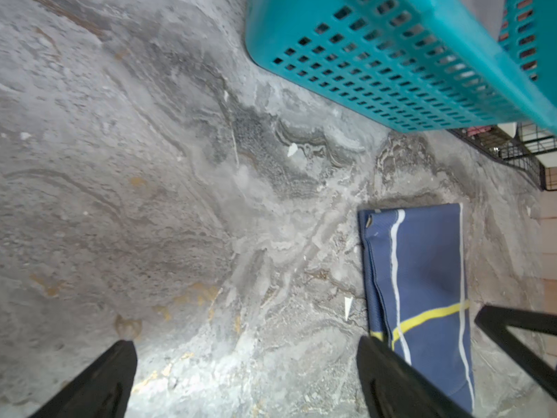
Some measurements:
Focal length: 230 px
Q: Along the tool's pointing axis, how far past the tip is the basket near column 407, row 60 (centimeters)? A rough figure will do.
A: approximately 8 cm
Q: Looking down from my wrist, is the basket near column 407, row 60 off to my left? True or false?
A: false
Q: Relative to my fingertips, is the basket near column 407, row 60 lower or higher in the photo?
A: higher
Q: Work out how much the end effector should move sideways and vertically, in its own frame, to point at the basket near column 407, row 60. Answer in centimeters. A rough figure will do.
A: right 9 cm / up 10 cm
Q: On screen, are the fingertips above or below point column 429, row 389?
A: above
